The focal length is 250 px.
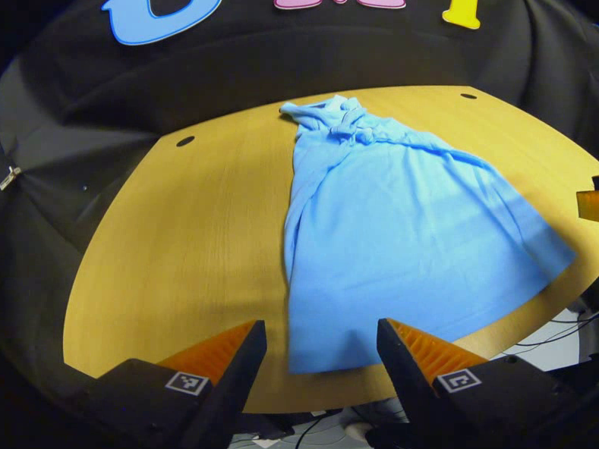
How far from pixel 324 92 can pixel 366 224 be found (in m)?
0.55

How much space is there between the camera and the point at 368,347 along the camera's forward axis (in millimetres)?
149

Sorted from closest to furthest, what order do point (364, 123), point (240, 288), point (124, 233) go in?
1. point (240, 288)
2. point (124, 233)
3. point (364, 123)

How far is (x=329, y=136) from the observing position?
0.34 m

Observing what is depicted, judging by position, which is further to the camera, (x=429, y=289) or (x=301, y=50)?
(x=301, y=50)

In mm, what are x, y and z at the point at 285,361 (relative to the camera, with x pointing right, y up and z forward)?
(-13, -118, 157)

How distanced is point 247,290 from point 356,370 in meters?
0.12

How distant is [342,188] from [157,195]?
1.007 feet

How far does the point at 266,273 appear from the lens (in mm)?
219

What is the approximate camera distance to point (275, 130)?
437mm

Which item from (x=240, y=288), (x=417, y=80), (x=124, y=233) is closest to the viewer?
(x=240, y=288)

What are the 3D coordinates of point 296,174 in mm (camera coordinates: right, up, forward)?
(-4, 71, 294)

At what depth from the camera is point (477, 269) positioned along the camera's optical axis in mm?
163

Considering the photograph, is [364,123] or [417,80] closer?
[364,123]

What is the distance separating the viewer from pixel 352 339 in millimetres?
156

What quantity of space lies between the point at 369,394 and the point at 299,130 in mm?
421

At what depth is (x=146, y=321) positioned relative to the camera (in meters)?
0.20

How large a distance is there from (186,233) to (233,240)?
0.245 feet

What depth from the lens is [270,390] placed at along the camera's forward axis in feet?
0.46

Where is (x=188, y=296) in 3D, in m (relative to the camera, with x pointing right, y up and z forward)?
(-0.111, -0.082, 0.215)

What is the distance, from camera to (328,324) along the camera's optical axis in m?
0.17

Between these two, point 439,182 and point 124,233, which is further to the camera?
point 124,233

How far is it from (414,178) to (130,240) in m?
0.39
